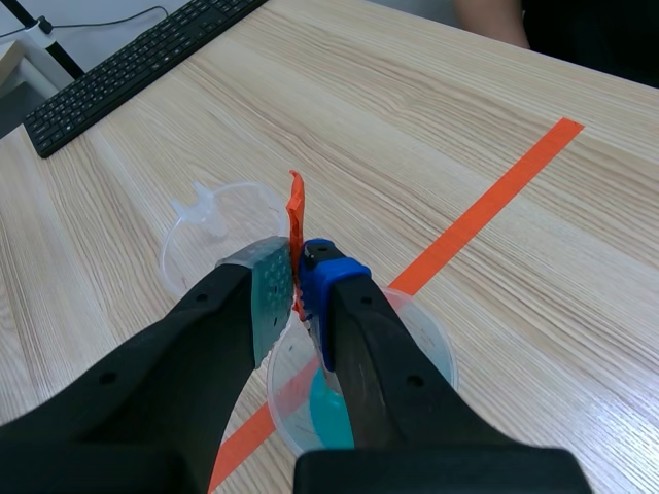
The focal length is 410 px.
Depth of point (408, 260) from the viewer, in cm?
32.3
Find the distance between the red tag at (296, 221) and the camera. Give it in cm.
12.6
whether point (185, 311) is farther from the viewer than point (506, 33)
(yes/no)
no
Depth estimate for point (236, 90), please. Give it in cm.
51.8
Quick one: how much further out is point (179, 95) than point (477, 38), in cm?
11.5
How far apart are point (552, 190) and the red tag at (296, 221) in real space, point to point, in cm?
26.9
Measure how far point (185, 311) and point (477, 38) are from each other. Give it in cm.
46.4
